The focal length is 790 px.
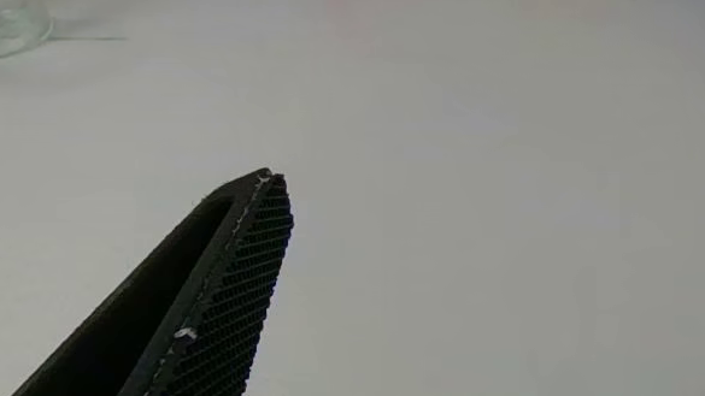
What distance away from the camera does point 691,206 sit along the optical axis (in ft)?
1.054

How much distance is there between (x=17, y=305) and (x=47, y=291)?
0.43 inches

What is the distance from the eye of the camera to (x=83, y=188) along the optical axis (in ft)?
1.283

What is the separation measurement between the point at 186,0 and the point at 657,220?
0.361 m

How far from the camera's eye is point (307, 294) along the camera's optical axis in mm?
313

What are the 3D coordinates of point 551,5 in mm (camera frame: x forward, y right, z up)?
(496, 128, 125)

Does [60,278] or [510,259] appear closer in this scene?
[510,259]

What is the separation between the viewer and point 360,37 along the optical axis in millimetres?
487

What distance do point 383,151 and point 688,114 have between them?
156 millimetres

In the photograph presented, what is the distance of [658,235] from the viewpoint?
310 millimetres

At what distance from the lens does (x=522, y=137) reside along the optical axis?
1.248 feet

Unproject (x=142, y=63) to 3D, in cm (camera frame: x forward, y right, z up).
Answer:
(48.8, -11.6, 7.7)

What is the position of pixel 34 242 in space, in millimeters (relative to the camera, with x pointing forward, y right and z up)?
(362, -129, -19)

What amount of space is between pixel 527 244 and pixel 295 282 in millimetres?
93

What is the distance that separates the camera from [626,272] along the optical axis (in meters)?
0.295

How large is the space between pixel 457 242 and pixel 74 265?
154 mm

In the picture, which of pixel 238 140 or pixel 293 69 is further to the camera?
pixel 293 69

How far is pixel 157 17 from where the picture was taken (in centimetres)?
53.7

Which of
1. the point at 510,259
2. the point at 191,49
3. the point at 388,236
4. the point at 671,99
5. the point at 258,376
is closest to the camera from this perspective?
the point at 258,376

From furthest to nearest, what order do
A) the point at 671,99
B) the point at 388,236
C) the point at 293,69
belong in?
the point at 293,69 > the point at 671,99 > the point at 388,236

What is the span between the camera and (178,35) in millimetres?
514

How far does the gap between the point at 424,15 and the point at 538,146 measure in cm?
16.5

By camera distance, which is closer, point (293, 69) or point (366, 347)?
point (366, 347)
